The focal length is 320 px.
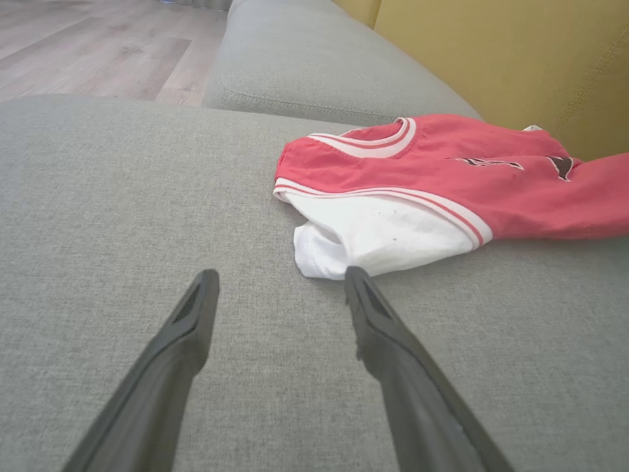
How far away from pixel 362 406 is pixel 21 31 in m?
2.459

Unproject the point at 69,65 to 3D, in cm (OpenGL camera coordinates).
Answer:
(-109.9, 77.4, -132.4)

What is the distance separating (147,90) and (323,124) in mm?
1244

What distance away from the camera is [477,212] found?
22.3 cm

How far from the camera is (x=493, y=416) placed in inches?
6.15

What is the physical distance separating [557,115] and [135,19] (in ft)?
8.776

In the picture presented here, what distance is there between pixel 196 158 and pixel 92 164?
3.09 inches

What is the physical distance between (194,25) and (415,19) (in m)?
1.974

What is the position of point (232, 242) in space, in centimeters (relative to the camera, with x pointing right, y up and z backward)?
(-5.1, -0.4, -19.5)

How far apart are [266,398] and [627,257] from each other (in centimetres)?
31.9

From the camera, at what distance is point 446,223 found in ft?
0.684

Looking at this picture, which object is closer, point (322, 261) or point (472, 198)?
point (322, 261)

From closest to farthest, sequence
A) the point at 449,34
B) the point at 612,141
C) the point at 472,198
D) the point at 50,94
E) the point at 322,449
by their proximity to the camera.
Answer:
the point at 322,449 → the point at 472,198 → the point at 50,94 → the point at 612,141 → the point at 449,34

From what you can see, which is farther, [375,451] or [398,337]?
[375,451]

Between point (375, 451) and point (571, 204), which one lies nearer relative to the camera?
point (375, 451)

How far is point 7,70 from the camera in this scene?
3.824 ft

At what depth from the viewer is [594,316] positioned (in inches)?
8.58

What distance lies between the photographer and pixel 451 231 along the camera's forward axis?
0.683 ft

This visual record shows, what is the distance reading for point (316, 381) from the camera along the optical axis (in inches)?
5.79

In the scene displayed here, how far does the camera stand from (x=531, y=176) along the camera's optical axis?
28.0 centimetres

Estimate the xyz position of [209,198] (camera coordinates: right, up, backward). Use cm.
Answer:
(-7.4, 2.6, -22.1)

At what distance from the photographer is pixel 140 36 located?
1854 mm

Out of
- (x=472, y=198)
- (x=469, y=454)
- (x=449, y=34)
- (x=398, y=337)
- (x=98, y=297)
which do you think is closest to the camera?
(x=469, y=454)
